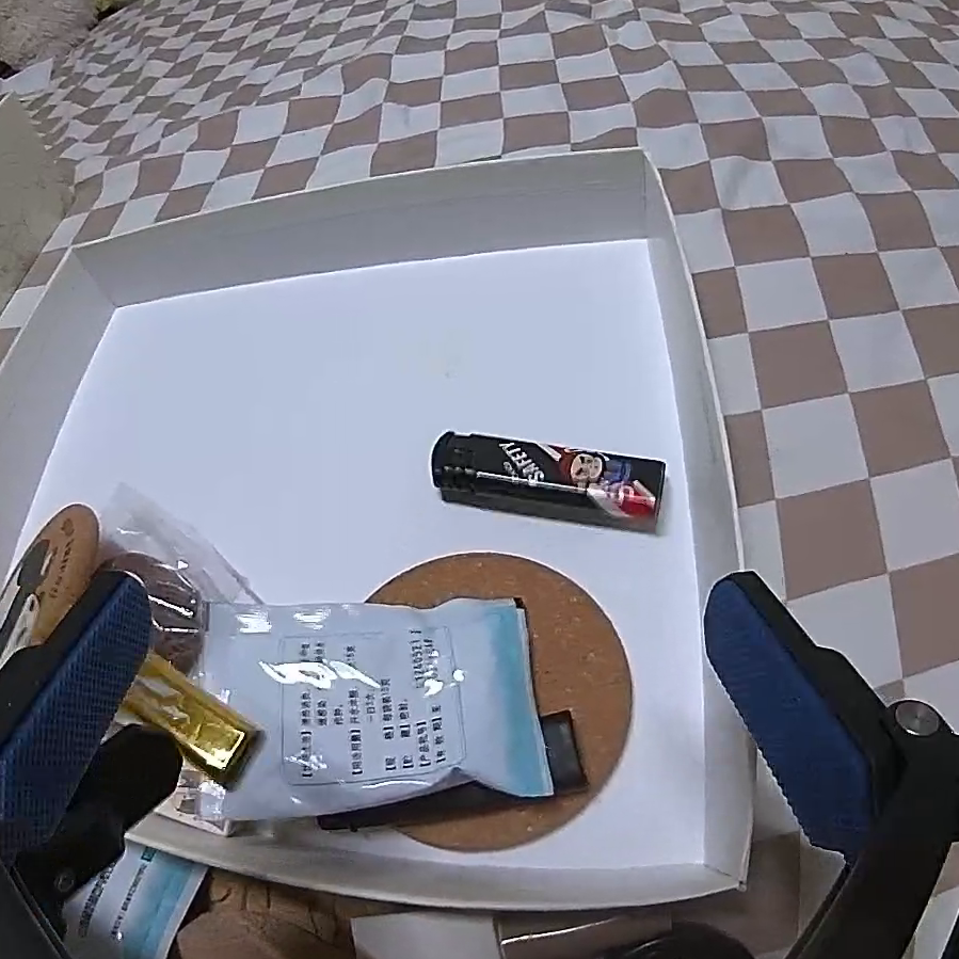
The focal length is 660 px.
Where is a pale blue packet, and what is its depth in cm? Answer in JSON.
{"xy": [381, 690], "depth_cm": 16.9}
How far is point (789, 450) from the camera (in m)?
0.215
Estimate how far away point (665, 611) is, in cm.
19.4
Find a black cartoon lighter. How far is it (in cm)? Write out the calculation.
Position in the image: (548, 480)
Endpoints: (429, 463), (664, 498)
Apparent size = sqrt((664 - 429)^2 + (498 - 463)^2) = 238 px
Actual size ≈ 8.2 cm
Depth = focal length * actual size / apparent size = 660 * 8.2 / 238 = 22.7 cm
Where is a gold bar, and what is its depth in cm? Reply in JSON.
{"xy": [196, 717], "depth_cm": 16.0}
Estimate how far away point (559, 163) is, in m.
0.270
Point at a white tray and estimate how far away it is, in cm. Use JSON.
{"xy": [361, 211], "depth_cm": 30.1}
